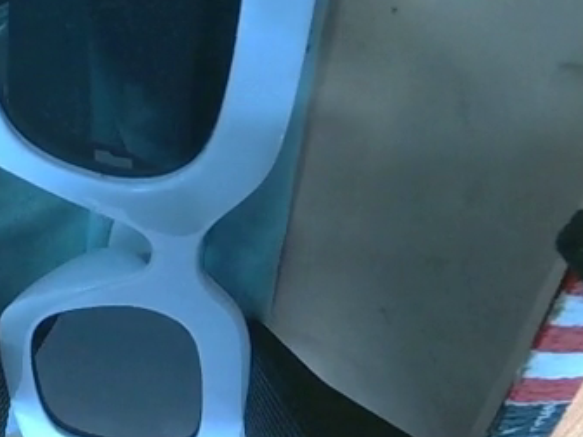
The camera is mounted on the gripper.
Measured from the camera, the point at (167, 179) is 10.4 cm away.
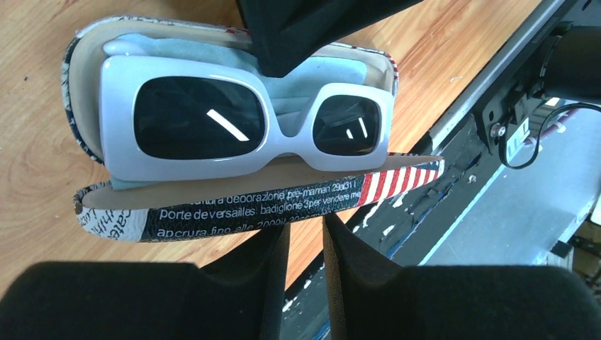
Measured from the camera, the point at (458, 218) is 32.9 cm away.
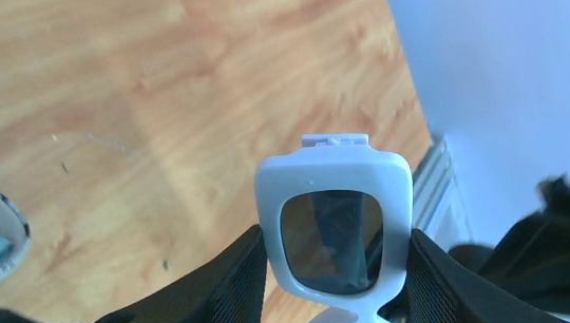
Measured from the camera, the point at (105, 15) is 29.5 cm away.
